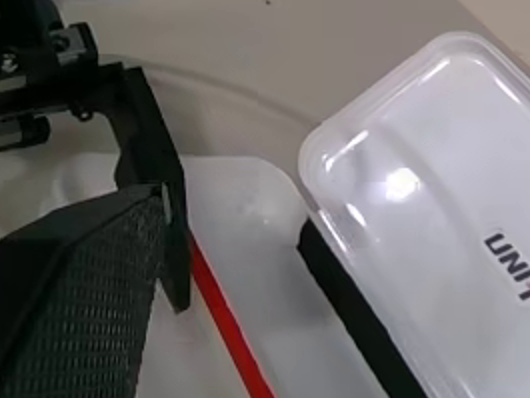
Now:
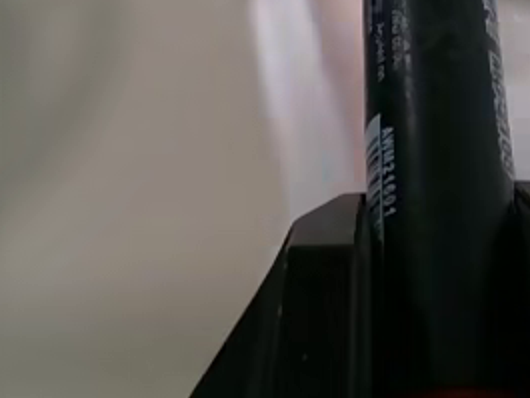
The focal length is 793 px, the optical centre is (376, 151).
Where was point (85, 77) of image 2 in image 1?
out of view
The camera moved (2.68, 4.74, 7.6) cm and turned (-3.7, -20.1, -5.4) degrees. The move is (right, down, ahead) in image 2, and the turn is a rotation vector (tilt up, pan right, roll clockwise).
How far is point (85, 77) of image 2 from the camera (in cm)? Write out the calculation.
Same point in image 1: out of view, so can't triangulate
Estimated depth ~ 22.8 cm
